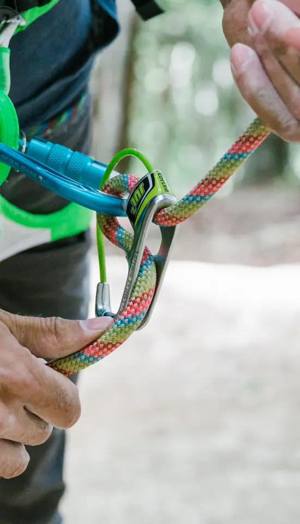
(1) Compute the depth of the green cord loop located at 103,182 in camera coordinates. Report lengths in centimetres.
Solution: 46.4
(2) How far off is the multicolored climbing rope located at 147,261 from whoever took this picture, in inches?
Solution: 16.8
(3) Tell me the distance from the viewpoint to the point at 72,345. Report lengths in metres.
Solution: 0.424
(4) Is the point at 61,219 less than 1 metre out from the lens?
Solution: Yep
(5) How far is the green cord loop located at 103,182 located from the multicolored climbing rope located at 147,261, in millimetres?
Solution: 60
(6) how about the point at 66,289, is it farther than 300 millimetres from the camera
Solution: Yep
